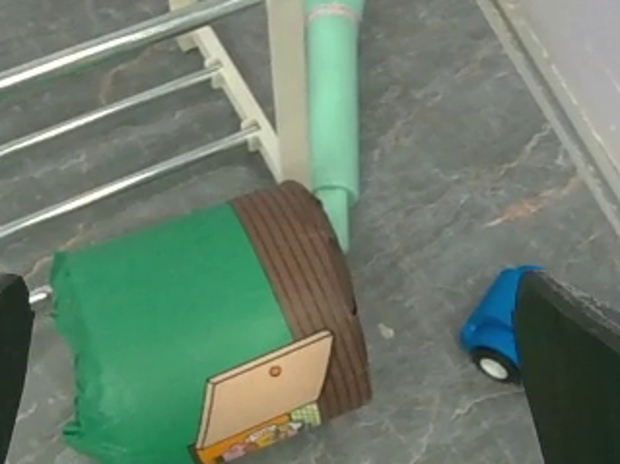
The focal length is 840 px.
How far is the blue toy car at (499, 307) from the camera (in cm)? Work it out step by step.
Real size ≈ 5.7 cm
Edge pixels: (486, 376), (507, 269)
Apparent size = √((507 − 486)² + (376 − 269)²) = 109 px
Distance = focal length × real size ÷ apparent size = 840 × 5.7 ÷ 109 = 43.9 cm
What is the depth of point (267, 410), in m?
0.358
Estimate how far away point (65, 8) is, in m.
0.618
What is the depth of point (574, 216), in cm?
49.6
